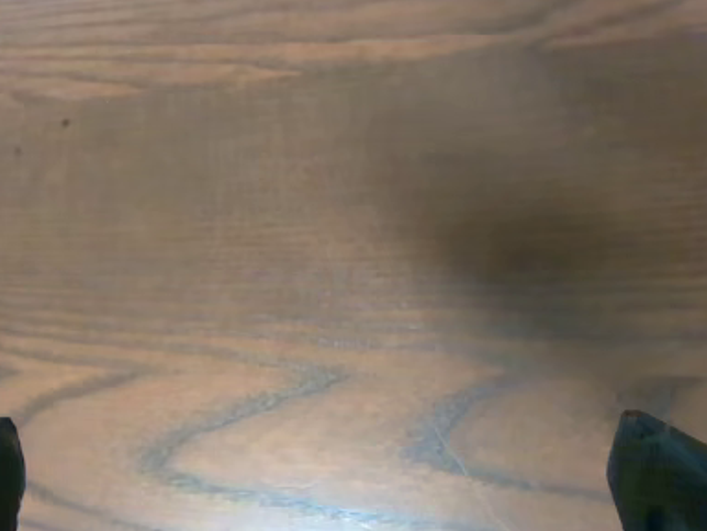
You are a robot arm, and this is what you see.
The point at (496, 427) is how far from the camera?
0.282 m
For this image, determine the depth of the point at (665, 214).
0.297 m
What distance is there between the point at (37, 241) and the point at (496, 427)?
0.284 m
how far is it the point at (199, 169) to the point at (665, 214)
0.250 m
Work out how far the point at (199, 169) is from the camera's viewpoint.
0.348 m
